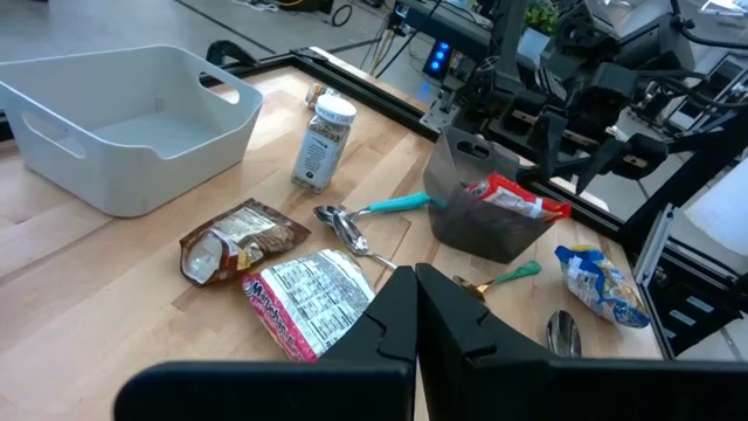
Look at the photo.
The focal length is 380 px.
Input: Counting items across the picture from one side, which side, left or right, should you count from for the brown packet at (250, 234) to be counted after the red-and-white packet at (497, 191)? Answer in JSON.
Output: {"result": "right"}
Input: If someone at the camera is told to take the leftmost of the two, which do they pick, the red-and-white packet at (497, 191) or the small bottle at (329, 128)? Answer in JSON.
Output: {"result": "the small bottle"}
